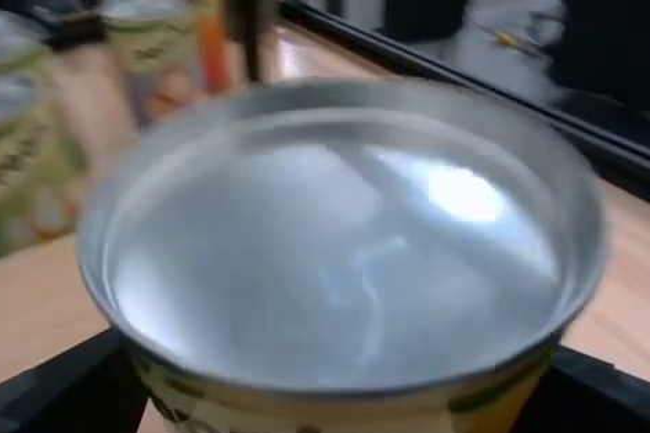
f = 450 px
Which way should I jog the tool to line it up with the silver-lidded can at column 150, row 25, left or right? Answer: left
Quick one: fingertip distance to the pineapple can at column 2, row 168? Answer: 18.6 centimetres
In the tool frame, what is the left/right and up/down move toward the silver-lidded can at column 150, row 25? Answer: 9.7 centimetres to the left / 9.5 centimetres up
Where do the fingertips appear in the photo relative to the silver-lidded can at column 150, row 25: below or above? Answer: below
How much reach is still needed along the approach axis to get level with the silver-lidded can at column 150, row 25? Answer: 25.6 centimetres
